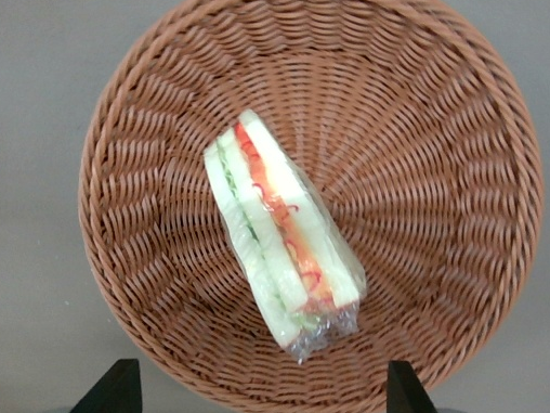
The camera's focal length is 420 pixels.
Gripper-to-basket at pixel <383, 93> alignment offset, please. Report lengths in inches. Right: 2.8 in / up: 4.9 in.
Robot, how far forward along the approach axis is the basket at pixel <383, 93> from your fingertips (inches)? 5.7 in.
